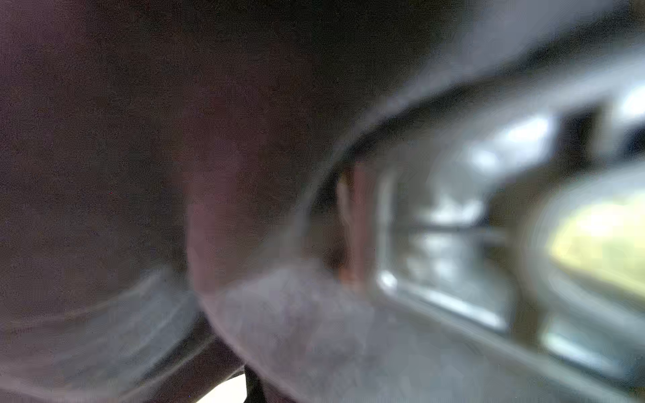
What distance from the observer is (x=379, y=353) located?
0.211 feet

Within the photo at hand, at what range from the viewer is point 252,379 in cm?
6.6

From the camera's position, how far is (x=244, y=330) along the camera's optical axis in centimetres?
6.9

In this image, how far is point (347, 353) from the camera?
2.63 inches

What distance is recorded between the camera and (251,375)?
66 mm

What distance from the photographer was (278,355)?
0.214 feet

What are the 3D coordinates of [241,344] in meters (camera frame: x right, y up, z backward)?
(-0.021, -0.040, -0.066)

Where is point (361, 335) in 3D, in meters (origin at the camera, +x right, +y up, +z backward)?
(0.015, -0.038, -0.067)

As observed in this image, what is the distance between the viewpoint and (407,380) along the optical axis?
0.201 feet

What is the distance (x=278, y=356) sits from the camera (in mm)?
65

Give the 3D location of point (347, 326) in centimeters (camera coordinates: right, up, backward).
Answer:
(1.1, -3.6, -6.7)

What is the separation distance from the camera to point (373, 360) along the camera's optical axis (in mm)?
65
